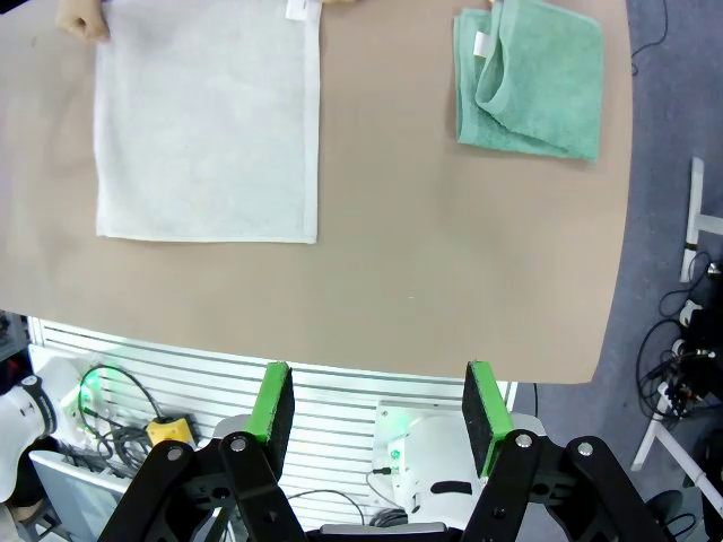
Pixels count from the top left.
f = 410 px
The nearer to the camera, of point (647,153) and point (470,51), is point (470,51).
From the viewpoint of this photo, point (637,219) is 127 centimetres away.
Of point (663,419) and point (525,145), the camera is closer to point (525,145).
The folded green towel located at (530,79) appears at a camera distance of 40 centimetres.
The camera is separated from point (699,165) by 117 centimetres.
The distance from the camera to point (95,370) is 73 centimetres.
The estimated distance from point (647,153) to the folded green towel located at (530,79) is 121 centimetres.
